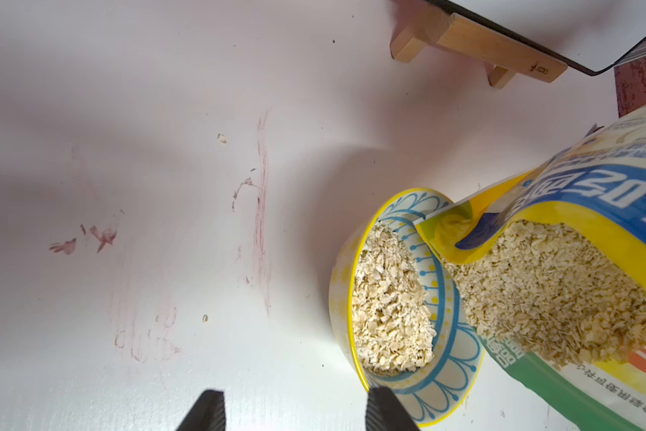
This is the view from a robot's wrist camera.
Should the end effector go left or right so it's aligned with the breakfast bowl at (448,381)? right
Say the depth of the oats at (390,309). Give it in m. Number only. 0.208
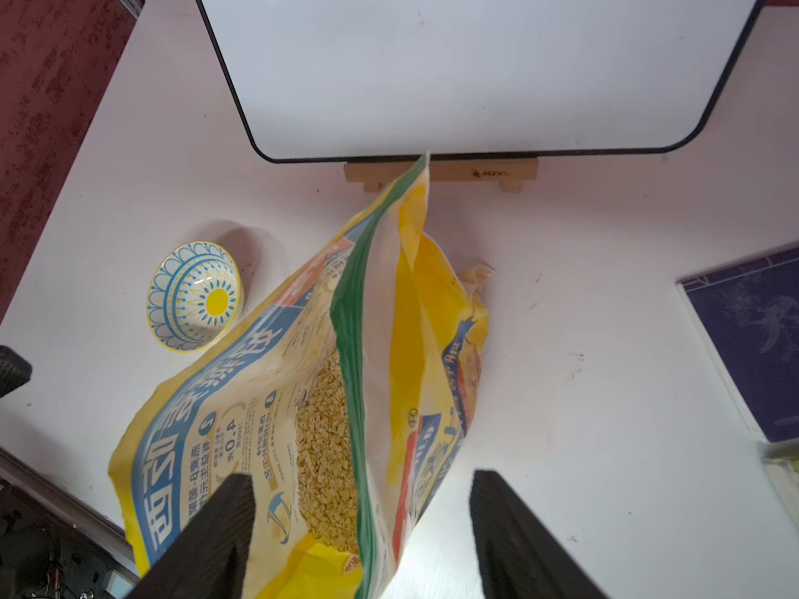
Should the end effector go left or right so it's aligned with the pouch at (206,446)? left
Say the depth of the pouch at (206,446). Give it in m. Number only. 0.189
